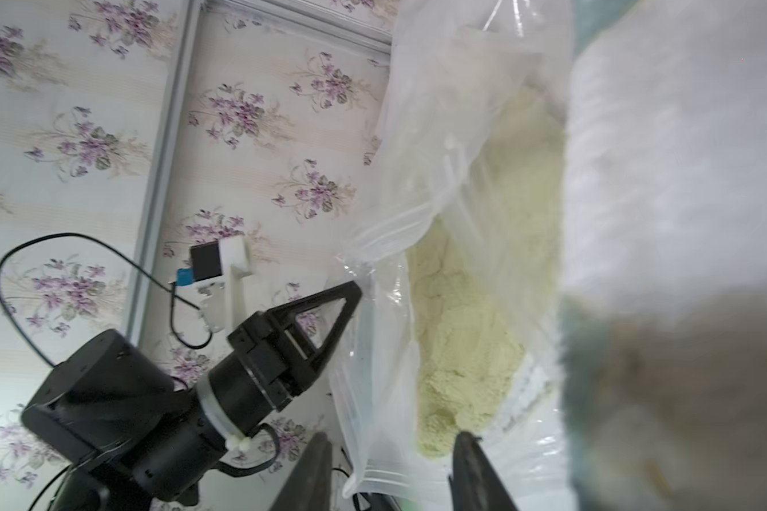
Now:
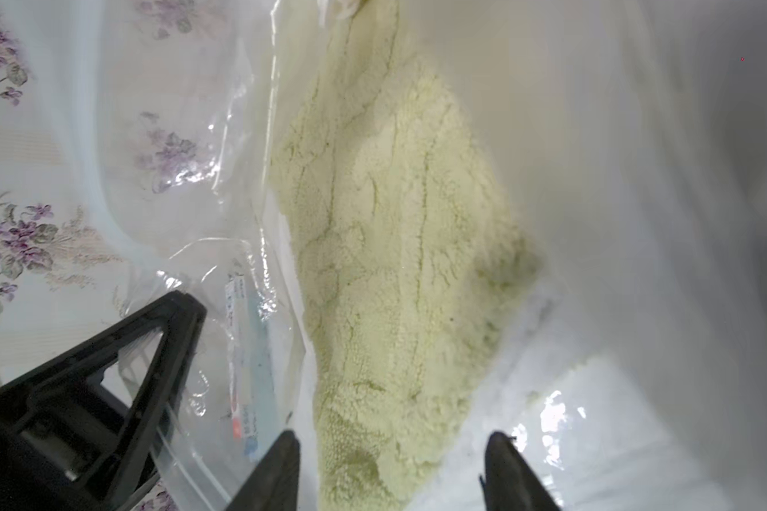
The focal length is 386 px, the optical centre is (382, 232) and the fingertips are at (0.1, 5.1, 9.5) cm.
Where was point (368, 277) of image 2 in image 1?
[463, 307]
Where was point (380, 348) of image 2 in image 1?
[465, 352]
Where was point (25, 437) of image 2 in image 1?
[286, 333]
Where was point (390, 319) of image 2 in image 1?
[474, 335]
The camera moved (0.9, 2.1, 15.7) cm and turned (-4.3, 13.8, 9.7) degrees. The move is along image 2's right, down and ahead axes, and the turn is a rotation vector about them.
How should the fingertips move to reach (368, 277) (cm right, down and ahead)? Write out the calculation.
Same point in image 1: (463, 307)
Lens distortion: small, but non-square pixels can throw off triangulation
Estimated depth ≈ 18.1 cm
Right of the camera = (x − centre x) × depth / focal length = (368 − 382) × 18.1 / 386 = -0.7 cm
Down from the camera = (y − centre y) × depth / focal length = (277 − 232) × 18.1 / 386 = 2.1 cm
Offset = (right, down, depth) − fingertips = (-0.7, 2.1, 18.1) − (0.1, 5.1, 9.5) = (-0.8, -3.0, 8.6) cm
Would closing now pinch that exact spot? no
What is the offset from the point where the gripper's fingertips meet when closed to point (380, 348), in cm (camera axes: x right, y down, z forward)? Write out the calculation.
Same point in image 1: (465, 352)
Lens distortion: small, but non-square pixels can throw off triangulation
Estimated depth ≈ 17.2 cm
Right of the camera ≈ -0.1 cm
Down from the camera ≈ 4.8 cm
Offset = (right, down, depth) − fingertips = (-0.1, 4.8, 17.2) − (0.1, 5.1, 9.5) = (-0.2, -0.3, 7.7) cm
Would closing now pinch that exact spot? no
